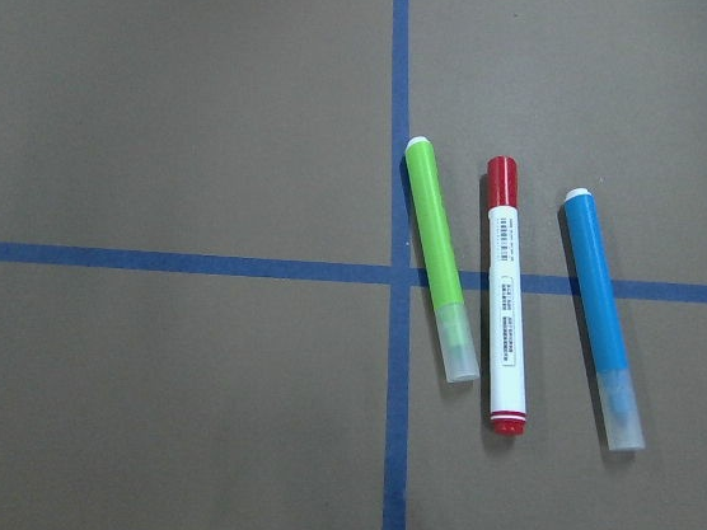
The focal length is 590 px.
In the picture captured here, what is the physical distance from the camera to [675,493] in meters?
0.259

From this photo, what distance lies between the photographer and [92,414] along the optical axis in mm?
265

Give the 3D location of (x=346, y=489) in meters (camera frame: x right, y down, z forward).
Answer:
(-0.003, 0.097, 0.256)

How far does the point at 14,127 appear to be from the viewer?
12.76 inches

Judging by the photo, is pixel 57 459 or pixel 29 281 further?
pixel 29 281

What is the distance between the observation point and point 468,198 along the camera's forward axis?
317 millimetres

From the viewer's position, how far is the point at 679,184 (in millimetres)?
325

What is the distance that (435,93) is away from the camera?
1.131ft

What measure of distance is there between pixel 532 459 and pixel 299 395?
10.9cm

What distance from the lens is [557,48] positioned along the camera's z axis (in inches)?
14.24

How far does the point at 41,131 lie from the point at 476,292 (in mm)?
248

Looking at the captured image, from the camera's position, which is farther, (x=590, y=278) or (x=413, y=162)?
(x=413, y=162)

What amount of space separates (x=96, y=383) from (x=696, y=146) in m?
0.344

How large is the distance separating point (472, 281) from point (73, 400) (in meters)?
0.195

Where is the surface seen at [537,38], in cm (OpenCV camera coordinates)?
(11.5, -14.2, 36.4)

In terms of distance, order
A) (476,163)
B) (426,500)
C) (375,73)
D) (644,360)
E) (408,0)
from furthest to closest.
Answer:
(408,0) → (375,73) → (476,163) → (644,360) → (426,500)

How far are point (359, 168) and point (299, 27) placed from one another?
0.107 meters

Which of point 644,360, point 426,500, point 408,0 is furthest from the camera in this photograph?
point 408,0

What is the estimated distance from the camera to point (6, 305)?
28.4 centimetres

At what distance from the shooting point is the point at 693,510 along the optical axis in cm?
25.6

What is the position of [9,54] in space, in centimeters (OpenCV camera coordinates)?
(-19.8, -12.2, 34.4)

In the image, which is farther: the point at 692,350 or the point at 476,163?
the point at 476,163

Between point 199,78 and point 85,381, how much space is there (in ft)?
0.586
